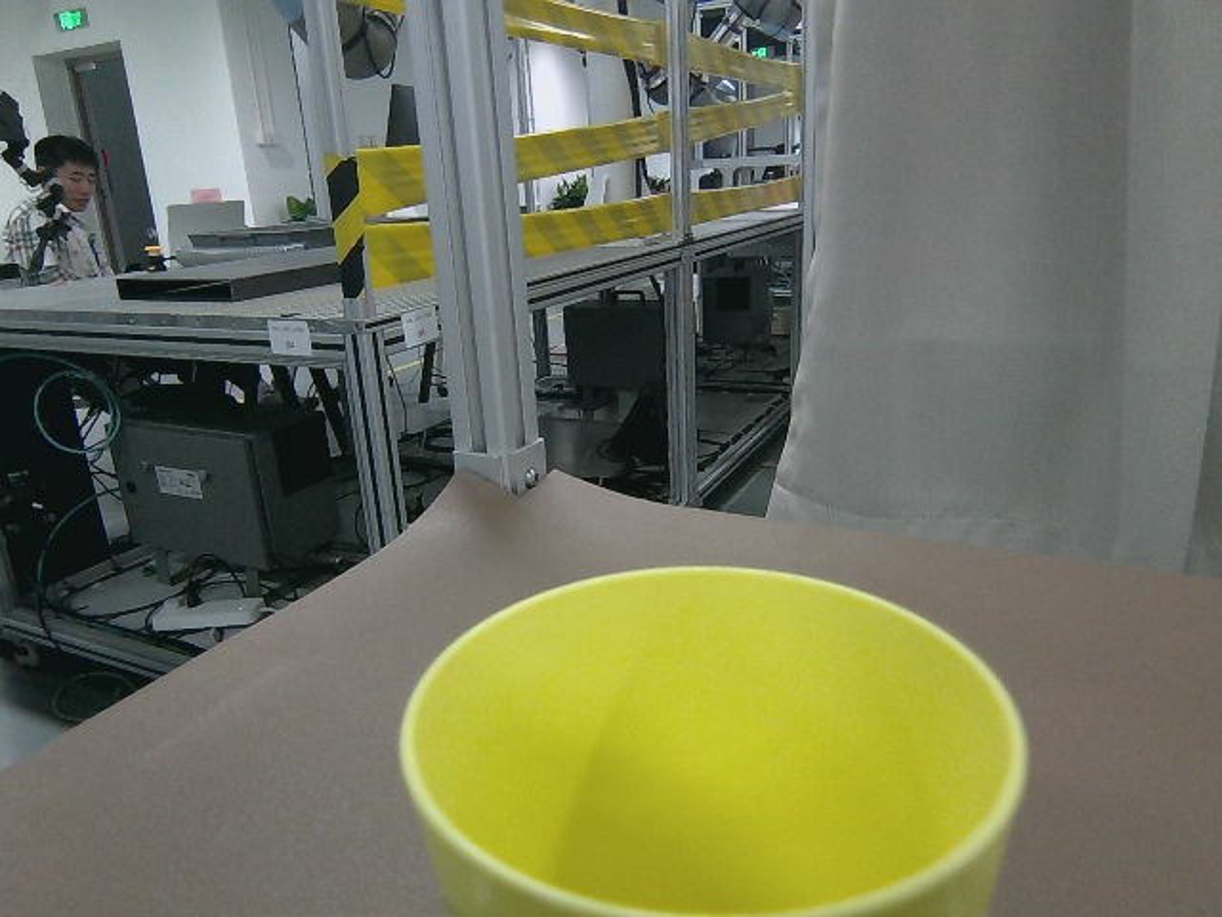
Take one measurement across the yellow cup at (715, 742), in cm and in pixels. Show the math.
True size ≈ 7.7 cm
Edge pixels: (401, 742), (1024, 742)
Apparent size = 1024 − 401 = 623 px
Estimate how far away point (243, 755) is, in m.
0.26
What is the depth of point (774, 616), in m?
0.15
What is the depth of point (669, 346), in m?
2.32
